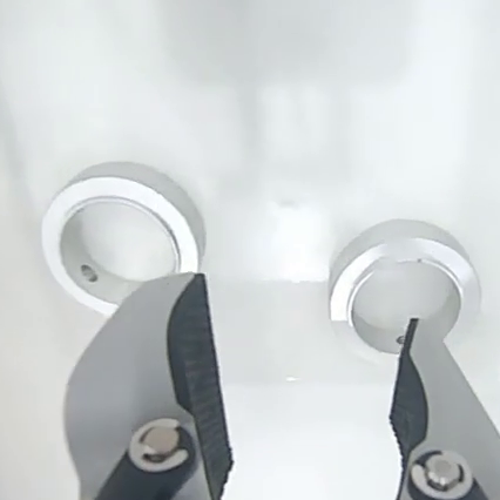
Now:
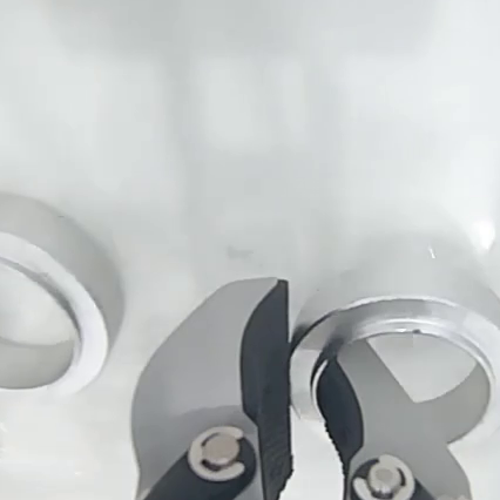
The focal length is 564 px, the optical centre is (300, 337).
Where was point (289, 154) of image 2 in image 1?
[323, 133]
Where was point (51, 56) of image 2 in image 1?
[173, 70]
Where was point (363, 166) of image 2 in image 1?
[372, 140]
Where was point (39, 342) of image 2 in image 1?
[142, 276]
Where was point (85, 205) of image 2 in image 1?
[185, 171]
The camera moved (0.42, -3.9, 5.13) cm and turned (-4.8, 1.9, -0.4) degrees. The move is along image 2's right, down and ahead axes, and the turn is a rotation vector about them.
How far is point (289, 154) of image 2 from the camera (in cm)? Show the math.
Match in image 1: (323, 133)
Lens distortion: small
With the camera's turn undone = (323, 133) rotated by (4.8, -1.9, 0.4) degrees = (306, 78)
Shift in y = 78 − 154 = -76 px
Pixels from centre = 78 − 337 = -259 px
Depth = (focal length × move down − pixels from centre × move ahead) ÷ shift = (564 × (-3.9) − (-259) × 5.13) ÷ (-76) = (-2199.6 − (-1328.67)) ÷ (-76) = -870.93 ÷ (-76) = 11.5 cm
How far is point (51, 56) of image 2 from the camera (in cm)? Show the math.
Match in image 1: (173, 70)
Lens distortion: too large to triangulate
Depth by eye ≈ 10.0 cm
